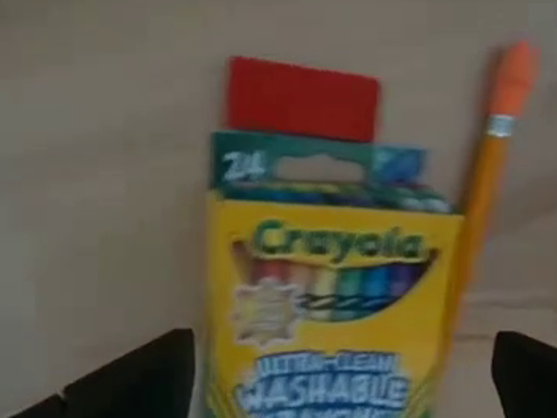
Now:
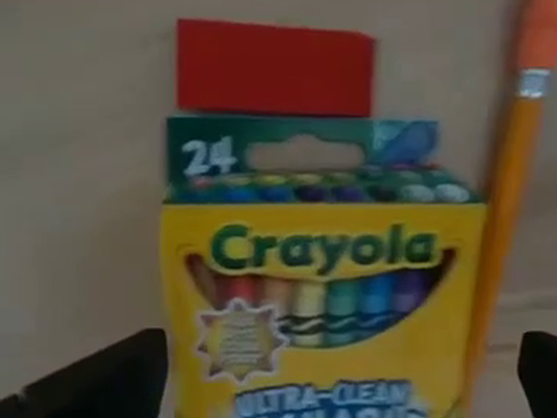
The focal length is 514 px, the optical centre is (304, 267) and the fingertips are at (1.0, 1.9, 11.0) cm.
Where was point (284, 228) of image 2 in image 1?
[310, 224]
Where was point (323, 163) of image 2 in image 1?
[334, 177]
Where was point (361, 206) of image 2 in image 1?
[370, 211]
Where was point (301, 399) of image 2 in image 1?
[309, 364]
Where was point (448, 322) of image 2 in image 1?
[429, 307]
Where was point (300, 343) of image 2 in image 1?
[314, 317]
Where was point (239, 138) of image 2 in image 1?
[270, 152]
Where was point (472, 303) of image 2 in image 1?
[447, 292]
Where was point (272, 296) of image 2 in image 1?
[295, 278]
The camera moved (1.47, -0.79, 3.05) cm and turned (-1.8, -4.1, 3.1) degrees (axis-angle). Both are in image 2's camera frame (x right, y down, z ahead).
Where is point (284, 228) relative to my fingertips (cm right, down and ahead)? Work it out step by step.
Same point in image 1: (310, 224)
Lens distortion: small
Corrected for the turn = (310, 224) rotated by (1.8, 4.1, -3.1) degrees = (344, 206)
Shift in x = 344 - 284 = 60 px
Pixels from centre = 344 - 304 = 40 px
Depth = (focal length * move right - pixels from centre * move ahead) / shift = (514 * 1.47 - 40 * 3.05) / 60 = (755.58 - 122) / 60 = 633.58 / 60 = 10.6 cm
Right of the camera = (x - centre x) * depth / focal length = (284 - 304) * 10.6 / 514 = -0.4 cm
Down from the camera = (y - centre y) * depth / focal length = (228 - 267) * 10.6 / 514 = -0.8 cm
From the fingertips = (right, down, depth) - fingertips = (-0.4, -0.8, 10.6) - (1.0, 1.9, 11.0) = (-1.4, -2.7, -0.4) cm
Between the fingers? no
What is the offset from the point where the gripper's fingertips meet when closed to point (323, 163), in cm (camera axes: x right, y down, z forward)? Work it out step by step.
Same point in image 1: (334, 177)
Lens distortion: small
Corrected for the turn = (334, 177) rotated by (1.8, 4.1, -3.1) degrees = (366, 157)
Shift in x = 366 - 323 = 43 px
Pixels from centre = 366 - 304 = 62 px
Depth = (focal length * move right - pixels from centre * move ahead) / shift = (514 * 1.47 - 62 * 3.05) / 43 = (755.58 - 189.1) / 43 = 566.48 / 43 = 13.2 cm
Right of the camera = (x - centre x) * depth / focal length = (323 - 304) * 13.2 / 514 = 0.5 cm
Down from the camera = (y - centre y) * depth / focal length = (163 - 267) * 13.2 / 514 = -2.7 cm
From the fingertips = (right, down, depth) - fingertips = (0.5, -2.7, 13.2) - (1.0, 1.9, 11.0) = (-0.5, -4.6, 2.2) cm
Between the fingers? no
